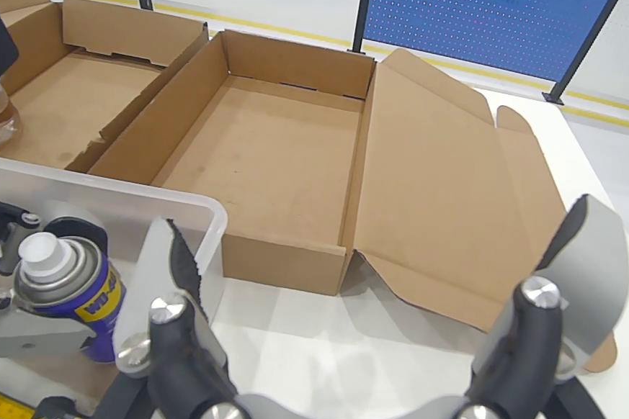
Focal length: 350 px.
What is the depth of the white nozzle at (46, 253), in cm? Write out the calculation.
Physical span ~ 2.5 cm
Edges: (44, 232), (50, 282)
Apparent span = sqrt((50 - 44)**2 + (282 - 232)**2) = 50 px
Depth = focal length * physical span / apparent span = 350 * 2.5 / 50 = 17.5 cm
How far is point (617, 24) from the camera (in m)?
2.062
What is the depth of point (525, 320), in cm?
7.6
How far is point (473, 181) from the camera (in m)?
0.387
